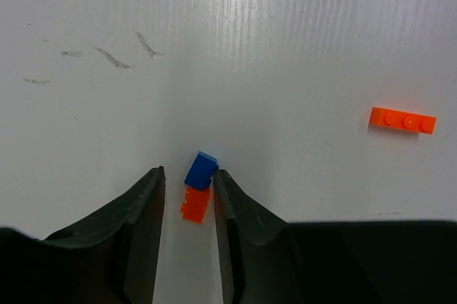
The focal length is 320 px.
Query: Does moving the orange-red lego @ (x=411, y=122) a short way to the right in the image take it farther from the tiny blue lego @ (x=203, y=166)?
Result: yes
Query: If a robot sorting these two by position mixed up its rule and ordered them left-to-right instead of right-to-left, which comes first, the orange-red lego @ (x=411, y=122) or the tiny blue lego @ (x=203, y=166)?
Result: the tiny blue lego
